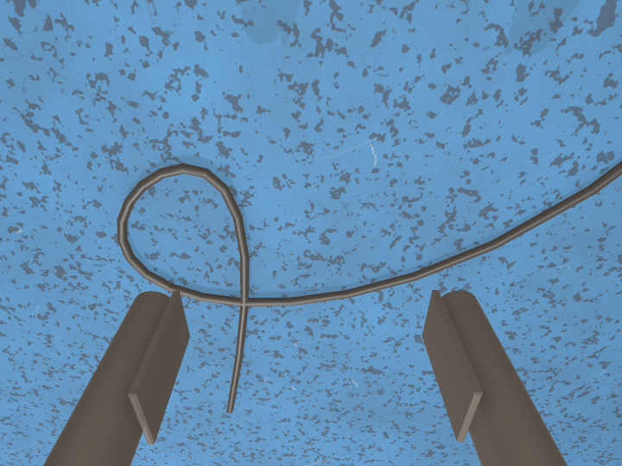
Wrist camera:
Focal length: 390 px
(1) What's the length of the vector from the spot at pixel (x=570, y=72) to the spot at pixel (x=436, y=105)?
A: 0.049 m B: 0.012 m C: 0.024 m
Solution: A: 0.049 m
(2) Depth of the spot at pixel (x=27, y=17) from the viewer?
A: 0.078 m B: 0.137 m
Solution: B: 0.137 m
(3) Depth-wise, which is further back, the spot at pixel (x=181, y=250) or the spot at pixel (x=476, y=75)?
A: the spot at pixel (x=181, y=250) B: the spot at pixel (x=476, y=75)
Solution: A: the spot at pixel (x=181, y=250)
